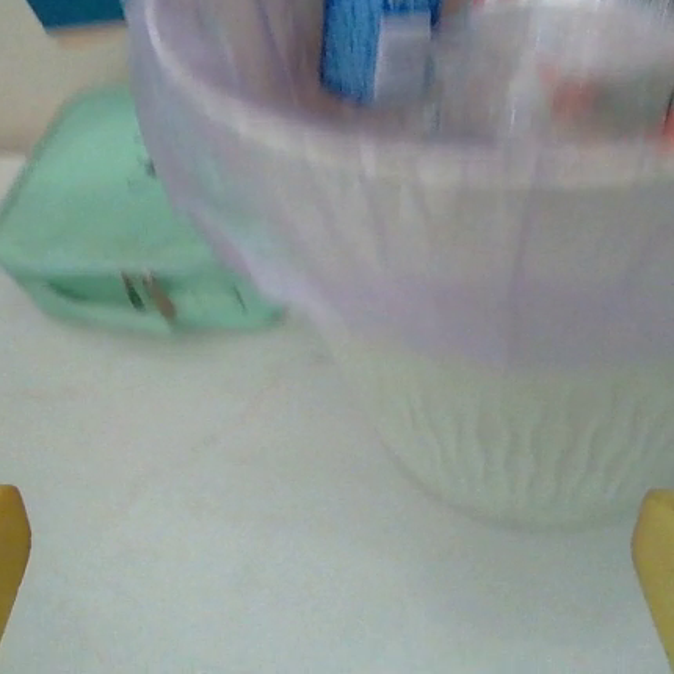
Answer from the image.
Q: Compute the distance along the gripper's forward axis from the finger tips to the bin at (561, 314).
A: ~5.7 cm
Q: To center the gripper on the bin at (561, 314), go left or right?
A: right
Q: Looking through the gripper camera, what's the vertical distance between the gripper's aim line and the bin at (561, 314)?
A: up 0.5 cm
